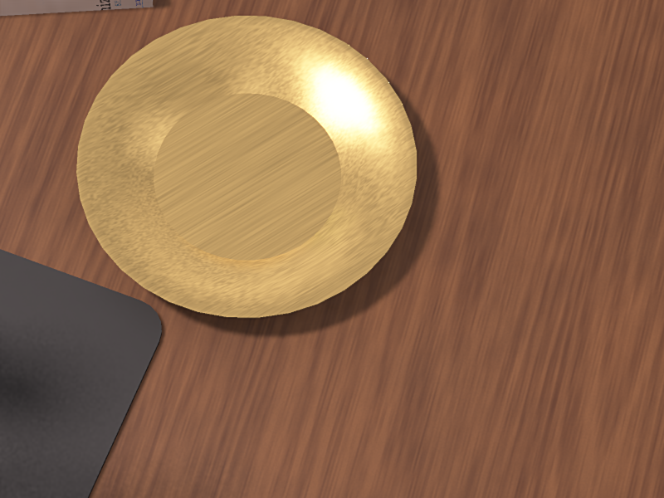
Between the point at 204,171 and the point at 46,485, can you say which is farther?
the point at 204,171

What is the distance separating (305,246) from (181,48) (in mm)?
105

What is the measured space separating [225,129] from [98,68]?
65mm

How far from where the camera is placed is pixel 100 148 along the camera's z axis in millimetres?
955

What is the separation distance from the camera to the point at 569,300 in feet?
3.099

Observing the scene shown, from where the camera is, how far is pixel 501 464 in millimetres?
913

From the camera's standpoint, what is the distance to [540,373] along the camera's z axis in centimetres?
93.0

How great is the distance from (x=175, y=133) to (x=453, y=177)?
4.75 inches

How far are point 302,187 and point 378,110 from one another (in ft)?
0.152

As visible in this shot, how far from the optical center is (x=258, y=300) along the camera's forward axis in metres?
0.926

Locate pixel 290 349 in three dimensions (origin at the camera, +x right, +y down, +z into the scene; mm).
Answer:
(-17, 41, 933)

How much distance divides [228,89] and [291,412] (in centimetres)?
15.0

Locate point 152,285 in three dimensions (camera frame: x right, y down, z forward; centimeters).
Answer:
(-7.4, 1.5, 92.6)

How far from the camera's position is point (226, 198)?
95.7 centimetres

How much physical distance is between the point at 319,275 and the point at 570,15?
0.572 feet

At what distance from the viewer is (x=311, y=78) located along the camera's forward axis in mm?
976

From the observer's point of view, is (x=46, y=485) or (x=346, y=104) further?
(x=346, y=104)

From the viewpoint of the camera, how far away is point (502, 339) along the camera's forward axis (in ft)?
3.072

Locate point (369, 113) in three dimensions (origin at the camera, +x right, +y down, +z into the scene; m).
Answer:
(0.016, -0.058, 0.966)

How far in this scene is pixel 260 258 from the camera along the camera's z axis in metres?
0.946
